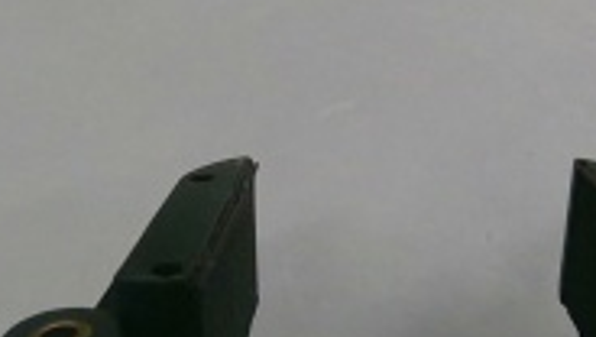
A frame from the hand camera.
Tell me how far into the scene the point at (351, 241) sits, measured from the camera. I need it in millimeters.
141 mm
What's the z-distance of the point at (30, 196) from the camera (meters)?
0.160 m
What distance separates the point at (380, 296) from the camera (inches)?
5.2 in
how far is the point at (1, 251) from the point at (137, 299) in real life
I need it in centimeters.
9.1 cm
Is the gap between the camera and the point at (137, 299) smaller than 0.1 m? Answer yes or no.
yes
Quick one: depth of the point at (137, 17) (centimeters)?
20.0 cm
